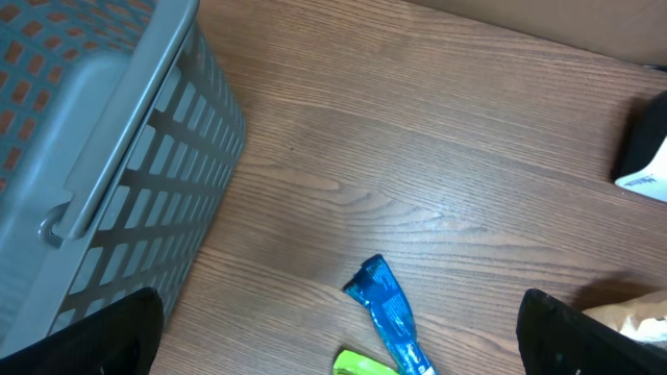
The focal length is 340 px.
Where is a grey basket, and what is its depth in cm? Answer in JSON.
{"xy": [123, 125], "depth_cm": 14.3}
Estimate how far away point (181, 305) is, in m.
0.41
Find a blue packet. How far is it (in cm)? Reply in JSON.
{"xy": [373, 288], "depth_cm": 38.1}
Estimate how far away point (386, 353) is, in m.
0.40
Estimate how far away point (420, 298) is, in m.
0.41
